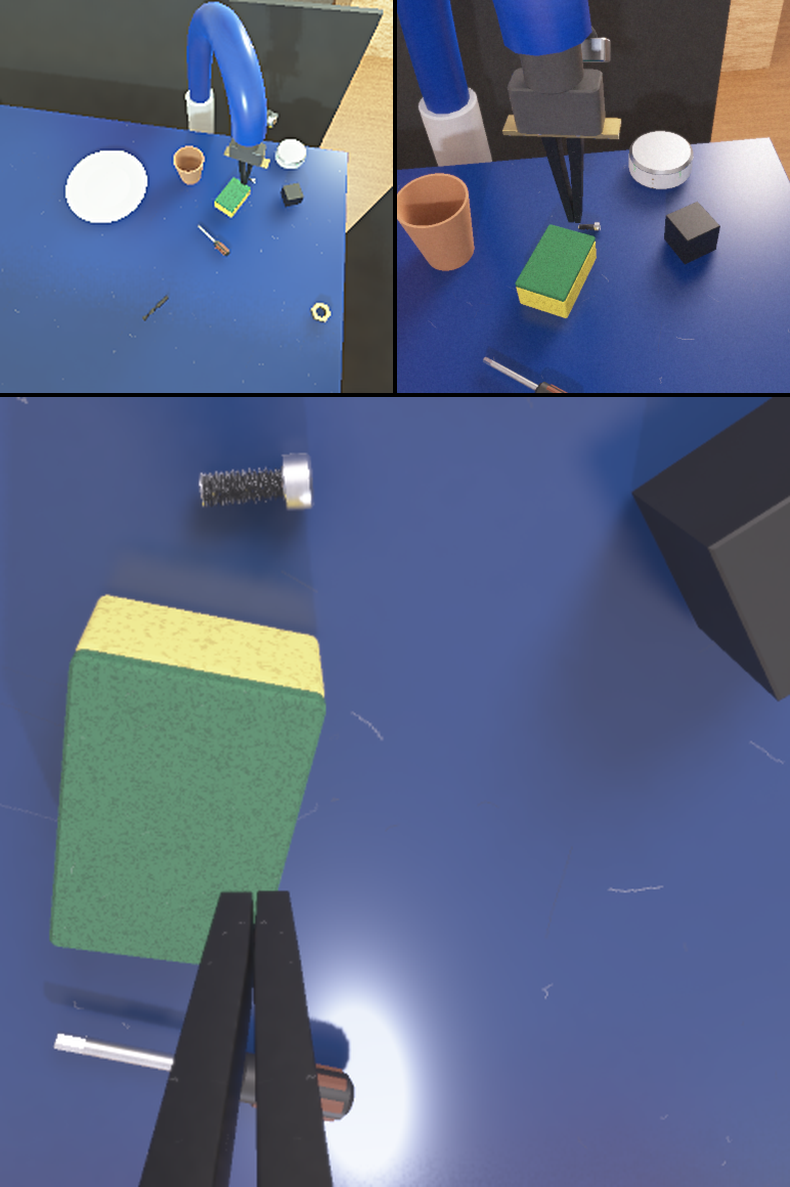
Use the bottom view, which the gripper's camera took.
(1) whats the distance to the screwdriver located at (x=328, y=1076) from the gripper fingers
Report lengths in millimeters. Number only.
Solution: 179
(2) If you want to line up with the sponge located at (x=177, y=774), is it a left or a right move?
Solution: left
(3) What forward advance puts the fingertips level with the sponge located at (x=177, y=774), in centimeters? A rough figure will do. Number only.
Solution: 5
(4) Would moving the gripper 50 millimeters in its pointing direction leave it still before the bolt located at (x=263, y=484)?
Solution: yes
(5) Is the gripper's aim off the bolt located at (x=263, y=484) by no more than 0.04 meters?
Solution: no
